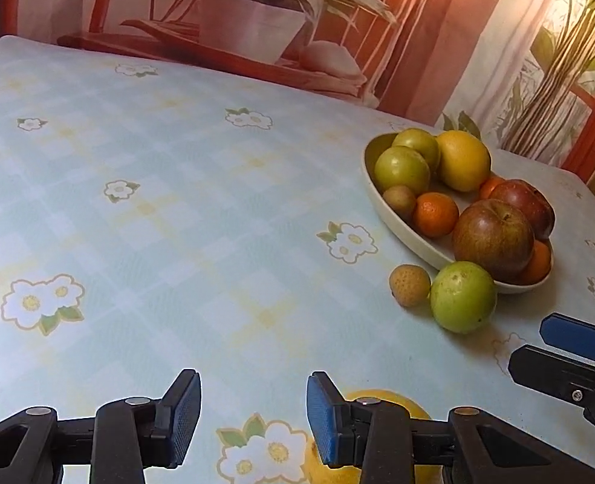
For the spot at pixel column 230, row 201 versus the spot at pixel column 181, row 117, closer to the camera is the spot at pixel column 230, row 201.
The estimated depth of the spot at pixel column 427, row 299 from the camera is 301 millimeters.
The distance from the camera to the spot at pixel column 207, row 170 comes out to 328 millimeters.
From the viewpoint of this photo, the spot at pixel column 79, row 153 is 299 millimeters away.
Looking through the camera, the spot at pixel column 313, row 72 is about 593 millimeters away.
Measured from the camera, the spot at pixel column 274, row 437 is 198 millimeters away.
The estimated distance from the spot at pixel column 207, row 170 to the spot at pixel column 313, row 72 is 332 millimeters.
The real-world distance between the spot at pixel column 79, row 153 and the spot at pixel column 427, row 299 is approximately 268 millimeters.
